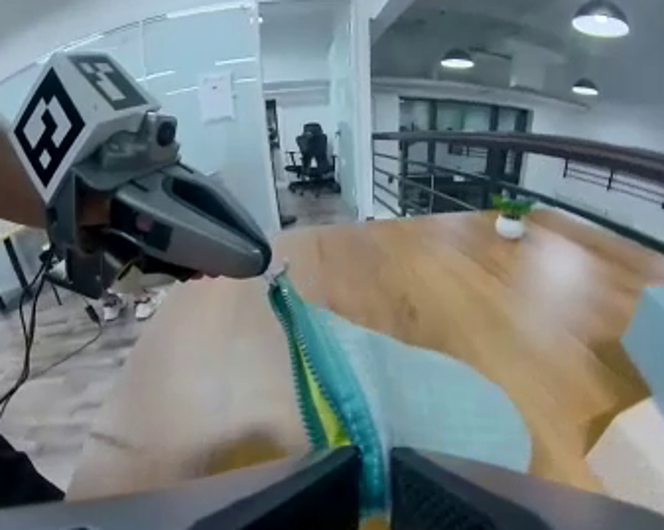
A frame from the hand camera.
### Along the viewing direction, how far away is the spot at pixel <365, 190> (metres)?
roughly 3.153 metres

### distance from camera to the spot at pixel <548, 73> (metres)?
roughly 4.161 metres

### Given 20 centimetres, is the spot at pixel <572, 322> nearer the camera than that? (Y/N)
N

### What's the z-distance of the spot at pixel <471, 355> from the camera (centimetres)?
roughly 27.1 centimetres

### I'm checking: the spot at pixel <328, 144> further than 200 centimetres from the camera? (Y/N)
Y

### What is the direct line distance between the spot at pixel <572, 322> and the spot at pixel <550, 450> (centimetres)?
roughly 20.0 centimetres

